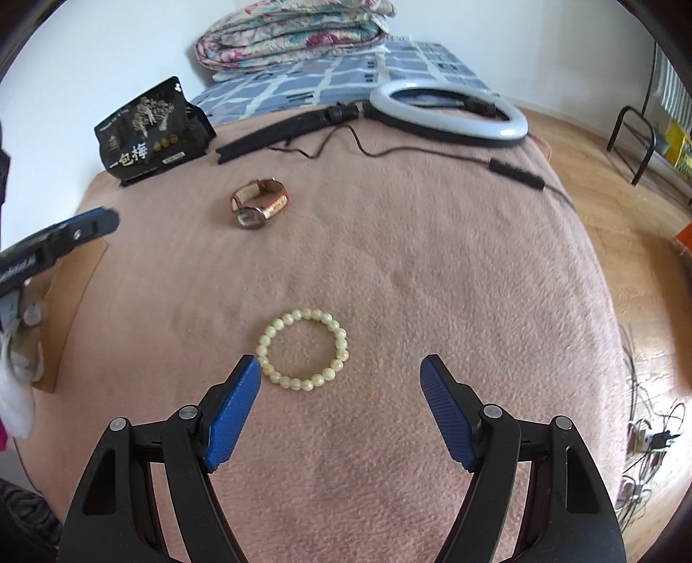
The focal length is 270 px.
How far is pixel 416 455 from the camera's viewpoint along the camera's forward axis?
130mm

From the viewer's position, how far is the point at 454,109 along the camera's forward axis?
1.061 ft

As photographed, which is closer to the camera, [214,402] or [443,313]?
[214,402]

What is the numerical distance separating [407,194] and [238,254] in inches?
6.51

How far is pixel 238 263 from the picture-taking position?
22.1 centimetres

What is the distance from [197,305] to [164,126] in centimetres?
33.0

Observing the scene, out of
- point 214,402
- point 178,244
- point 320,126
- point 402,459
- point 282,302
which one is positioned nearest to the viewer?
point 214,402

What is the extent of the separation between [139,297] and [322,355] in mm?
211

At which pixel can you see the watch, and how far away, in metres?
(260, 207), 0.231 metres

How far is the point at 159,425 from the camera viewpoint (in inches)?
2.56

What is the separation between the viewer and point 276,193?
23.8 centimetres

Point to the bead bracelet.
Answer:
(303, 349)

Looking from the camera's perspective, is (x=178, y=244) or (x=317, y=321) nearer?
(x=317, y=321)

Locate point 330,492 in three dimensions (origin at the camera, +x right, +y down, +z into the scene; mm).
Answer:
(-6, 122, 125)

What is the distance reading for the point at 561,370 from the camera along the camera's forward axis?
13.4 cm

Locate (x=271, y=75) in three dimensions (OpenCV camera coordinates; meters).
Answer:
(-0.219, -0.680, 0.629)

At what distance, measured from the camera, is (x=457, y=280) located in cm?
18.2

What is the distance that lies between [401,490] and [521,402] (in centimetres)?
9.3

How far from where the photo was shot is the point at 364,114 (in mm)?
324
